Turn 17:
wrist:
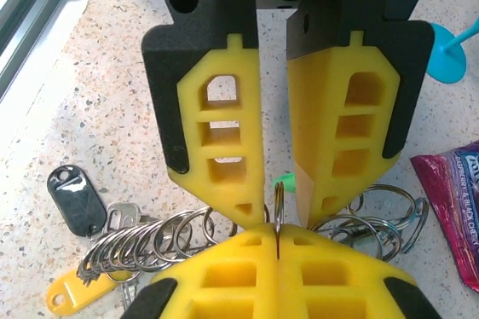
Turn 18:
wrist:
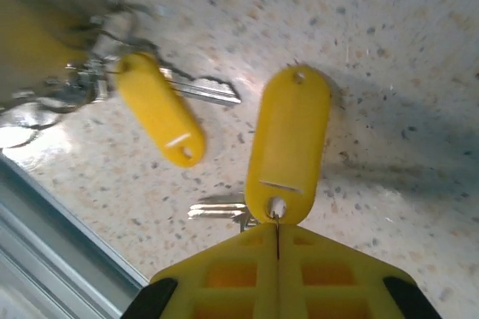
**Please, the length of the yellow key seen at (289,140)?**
close to 3.9 cm

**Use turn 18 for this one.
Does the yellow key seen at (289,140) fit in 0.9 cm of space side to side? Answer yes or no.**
no

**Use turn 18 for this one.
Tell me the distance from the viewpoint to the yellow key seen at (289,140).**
That's 9.7 cm.

